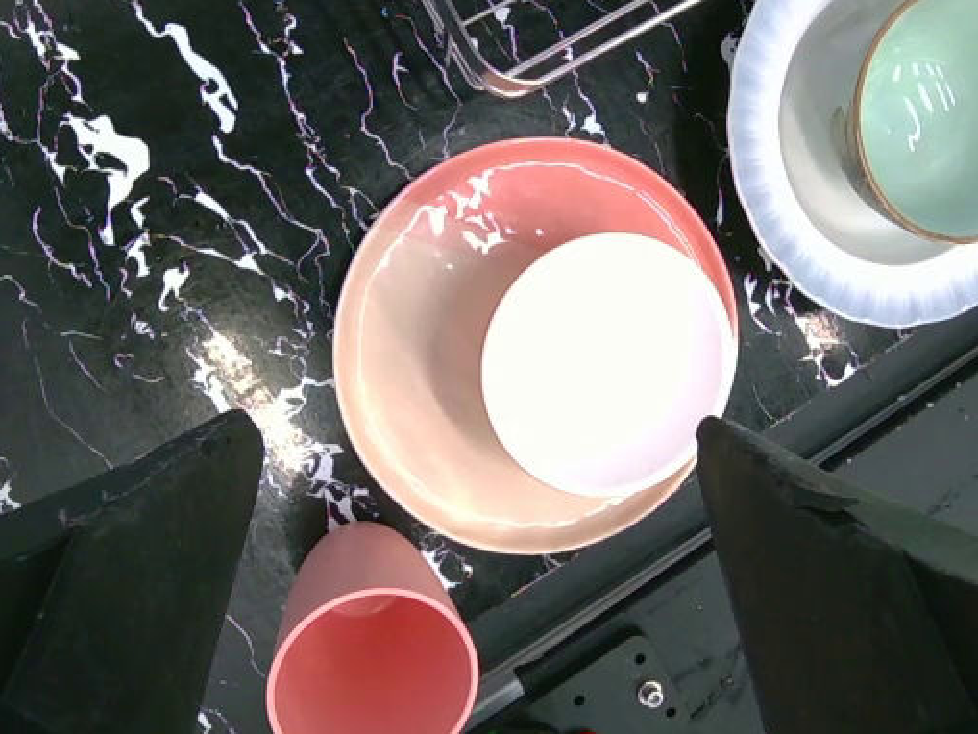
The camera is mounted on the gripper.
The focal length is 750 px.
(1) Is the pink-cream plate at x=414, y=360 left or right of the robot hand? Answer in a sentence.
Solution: Relative to the gripper, the pink-cream plate at x=414, y=360 is on the left.
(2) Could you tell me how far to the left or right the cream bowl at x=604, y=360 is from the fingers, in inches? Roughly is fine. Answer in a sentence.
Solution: The arm's lateral step to align the jaws with the cream bowl at x=604, y=360 is 2 inches right.
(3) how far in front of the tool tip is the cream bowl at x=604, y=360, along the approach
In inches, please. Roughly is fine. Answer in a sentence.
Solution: Looking down the gripper's axis, the fingertips are behind the cream bowl at x=604, y=360 by 5 inches.
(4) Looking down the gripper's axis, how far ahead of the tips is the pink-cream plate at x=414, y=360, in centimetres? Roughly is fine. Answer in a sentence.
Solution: Along where the gripper points, the separation between its tips and the pink-cream plate at x=414, y=360 is 14 centimetres.
